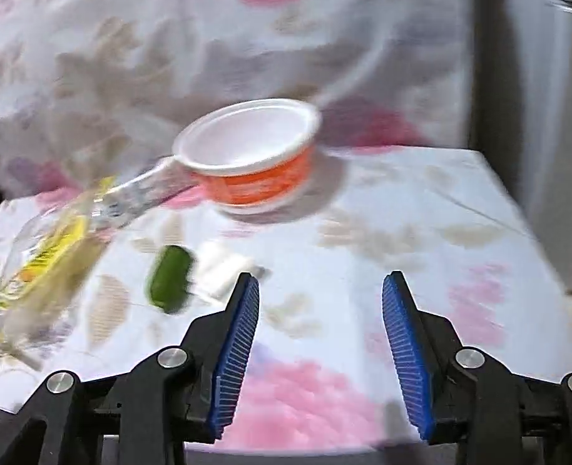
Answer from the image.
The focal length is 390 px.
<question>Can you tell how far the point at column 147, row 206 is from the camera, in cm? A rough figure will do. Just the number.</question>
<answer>43</answer>
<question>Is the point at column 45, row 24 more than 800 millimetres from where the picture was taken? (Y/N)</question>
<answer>N.</answer>
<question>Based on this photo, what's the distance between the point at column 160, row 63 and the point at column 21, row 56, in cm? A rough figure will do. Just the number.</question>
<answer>21</answer>
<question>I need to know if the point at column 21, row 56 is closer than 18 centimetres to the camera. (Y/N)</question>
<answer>N.</answer>
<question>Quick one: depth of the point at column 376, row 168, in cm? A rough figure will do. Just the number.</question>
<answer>40</answer>
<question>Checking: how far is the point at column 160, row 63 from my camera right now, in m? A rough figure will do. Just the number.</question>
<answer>0.39</answer>
